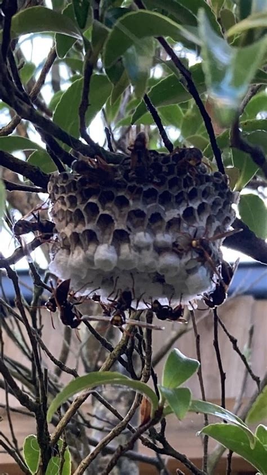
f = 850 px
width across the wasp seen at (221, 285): 0.5 centimetres
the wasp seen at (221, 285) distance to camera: 34.4 centimetres
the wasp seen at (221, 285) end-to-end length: 2.3 centimetres
